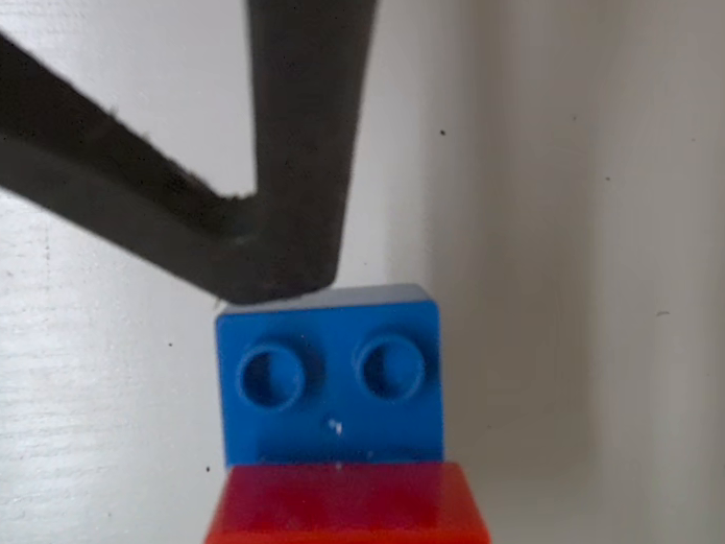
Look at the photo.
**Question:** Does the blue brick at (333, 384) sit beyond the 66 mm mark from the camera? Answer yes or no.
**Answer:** Yes.

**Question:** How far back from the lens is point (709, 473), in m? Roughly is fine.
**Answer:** I'd say 0.21 m.

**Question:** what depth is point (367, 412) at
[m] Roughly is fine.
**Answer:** Close to 0.09 m.

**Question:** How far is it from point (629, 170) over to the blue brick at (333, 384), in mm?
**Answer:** They're about 134 mm apart.

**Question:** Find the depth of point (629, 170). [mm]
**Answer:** Somewhere near 194 mm.

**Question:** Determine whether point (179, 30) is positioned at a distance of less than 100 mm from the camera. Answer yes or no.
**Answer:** No.

